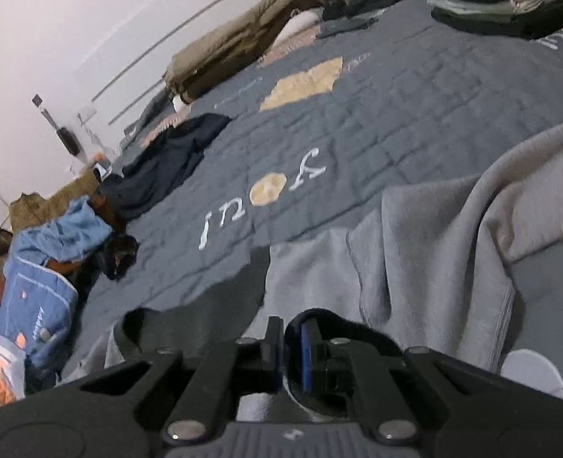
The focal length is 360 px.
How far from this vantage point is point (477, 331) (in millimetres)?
189

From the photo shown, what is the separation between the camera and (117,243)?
0.569 meters

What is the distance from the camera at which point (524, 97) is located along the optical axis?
1.035 ft

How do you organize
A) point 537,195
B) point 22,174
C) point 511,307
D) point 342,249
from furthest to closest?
point 22,174 > point 342,249 > point 537,195 > point 511,307

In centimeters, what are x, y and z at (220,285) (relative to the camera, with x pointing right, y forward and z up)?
(-6.6, 38.3, -6.0)

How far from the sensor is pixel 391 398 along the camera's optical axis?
65mm

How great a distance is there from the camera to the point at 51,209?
1.007 metres

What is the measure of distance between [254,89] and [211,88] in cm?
43.9

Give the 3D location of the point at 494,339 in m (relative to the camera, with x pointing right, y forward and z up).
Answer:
(0.124, 0.177, -0.064)

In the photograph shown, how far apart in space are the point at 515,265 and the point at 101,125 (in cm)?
202.7

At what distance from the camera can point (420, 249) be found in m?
0.250

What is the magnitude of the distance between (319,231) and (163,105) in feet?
4.662

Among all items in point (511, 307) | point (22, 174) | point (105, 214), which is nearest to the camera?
point (511, 307)

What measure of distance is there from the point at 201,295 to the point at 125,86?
161.1cm

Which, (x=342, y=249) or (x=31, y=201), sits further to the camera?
(x=31, y=201)

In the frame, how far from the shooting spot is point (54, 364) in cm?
45.8

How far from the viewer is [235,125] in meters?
0.813

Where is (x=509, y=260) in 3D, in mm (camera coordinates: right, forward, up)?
(162, 219, -22)

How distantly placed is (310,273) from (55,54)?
2.006 m

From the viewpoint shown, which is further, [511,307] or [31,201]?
[31,201]

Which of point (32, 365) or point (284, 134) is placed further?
point (284, 134)

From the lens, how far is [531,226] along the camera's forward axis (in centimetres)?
21.9

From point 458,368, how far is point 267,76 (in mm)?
1038
